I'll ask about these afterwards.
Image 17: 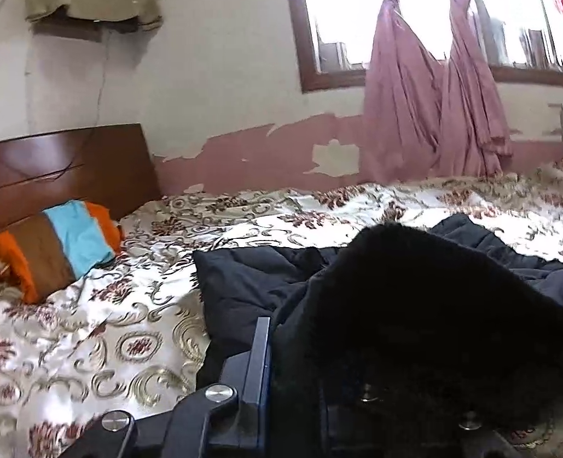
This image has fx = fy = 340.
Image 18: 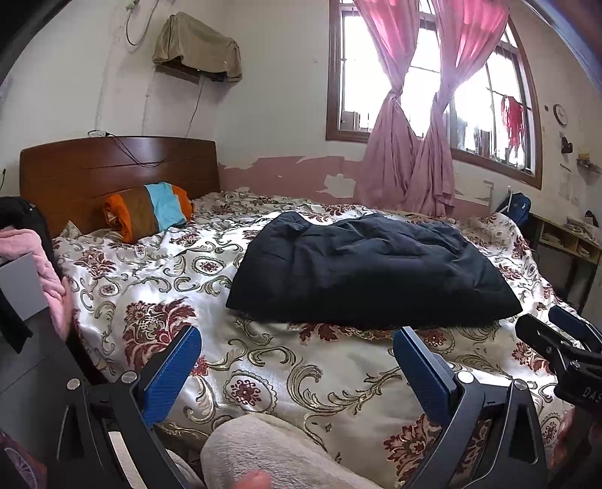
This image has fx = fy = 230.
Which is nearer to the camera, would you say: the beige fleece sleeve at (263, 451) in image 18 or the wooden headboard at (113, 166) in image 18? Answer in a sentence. The beige fleece sleeve is closer to the camera.
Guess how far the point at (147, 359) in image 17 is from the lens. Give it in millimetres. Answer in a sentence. It's 383 mm away.
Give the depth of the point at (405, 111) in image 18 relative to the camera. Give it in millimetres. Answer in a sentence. That's 1201 mm.
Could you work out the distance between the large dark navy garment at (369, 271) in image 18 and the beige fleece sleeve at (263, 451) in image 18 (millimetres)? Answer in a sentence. The distance is about 274 mm.
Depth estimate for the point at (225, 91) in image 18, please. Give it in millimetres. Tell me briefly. Maybe 1434 mm.
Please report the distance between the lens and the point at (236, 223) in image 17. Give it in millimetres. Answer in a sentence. I'd say 1199 mm.
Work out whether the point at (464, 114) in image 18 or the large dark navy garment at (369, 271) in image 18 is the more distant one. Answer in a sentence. The point at (464, 114) in image 18 is further.
